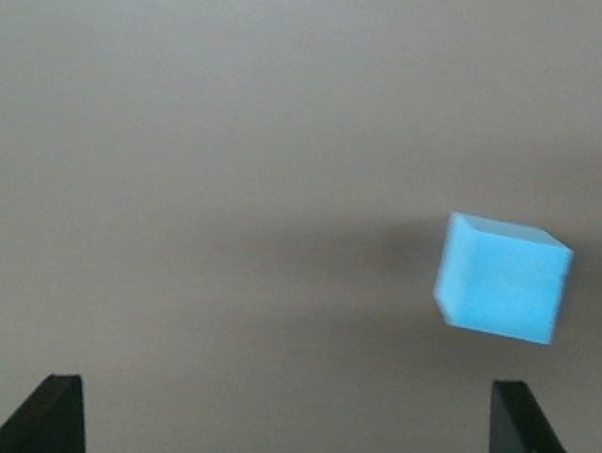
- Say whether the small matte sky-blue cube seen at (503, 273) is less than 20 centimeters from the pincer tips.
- no
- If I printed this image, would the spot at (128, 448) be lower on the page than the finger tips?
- yes
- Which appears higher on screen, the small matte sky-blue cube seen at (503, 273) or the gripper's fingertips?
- the small matte sky-blue cube seen at (503, 273)
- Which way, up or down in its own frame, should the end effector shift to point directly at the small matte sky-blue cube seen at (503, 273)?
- down
